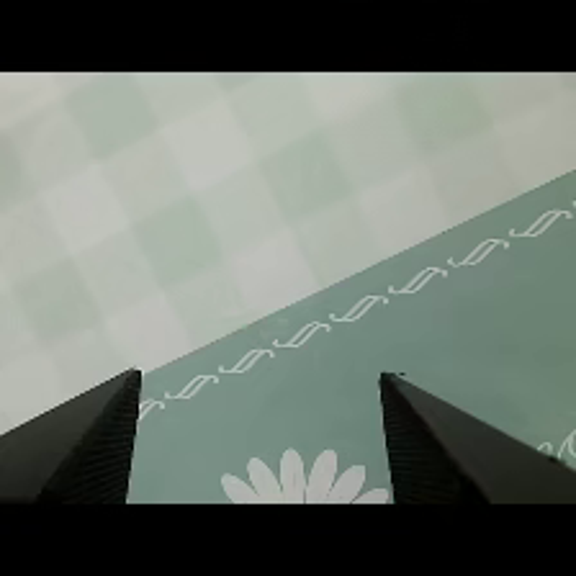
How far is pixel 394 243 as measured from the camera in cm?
33.5

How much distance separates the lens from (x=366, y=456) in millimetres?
354

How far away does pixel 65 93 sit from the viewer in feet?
1.09

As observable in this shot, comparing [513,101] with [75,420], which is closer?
[75,420]

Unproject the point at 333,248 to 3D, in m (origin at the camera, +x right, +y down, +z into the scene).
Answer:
(0.035, -0.027, 0.337)

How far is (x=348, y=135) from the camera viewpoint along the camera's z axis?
0.33 meters

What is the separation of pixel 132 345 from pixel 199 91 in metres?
0.14

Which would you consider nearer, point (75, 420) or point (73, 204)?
point (75, 420)

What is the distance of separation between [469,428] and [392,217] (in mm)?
251

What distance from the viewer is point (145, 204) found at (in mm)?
339

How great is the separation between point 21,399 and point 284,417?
0.504 feet

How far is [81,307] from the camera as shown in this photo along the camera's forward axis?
0.35m

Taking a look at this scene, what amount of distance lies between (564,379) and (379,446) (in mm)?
108

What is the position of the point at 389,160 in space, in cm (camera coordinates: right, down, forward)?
(6.4, -7.3, 32.8)

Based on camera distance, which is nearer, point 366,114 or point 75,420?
point 75,420

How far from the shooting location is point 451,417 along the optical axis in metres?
0.10

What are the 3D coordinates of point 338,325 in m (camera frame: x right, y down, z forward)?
(0.039, 0.015, 0.344)

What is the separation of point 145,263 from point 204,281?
3.4 cm

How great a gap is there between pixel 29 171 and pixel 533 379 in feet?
0.99

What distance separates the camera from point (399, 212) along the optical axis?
0.33 meters

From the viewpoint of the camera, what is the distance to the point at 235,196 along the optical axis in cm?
33.6
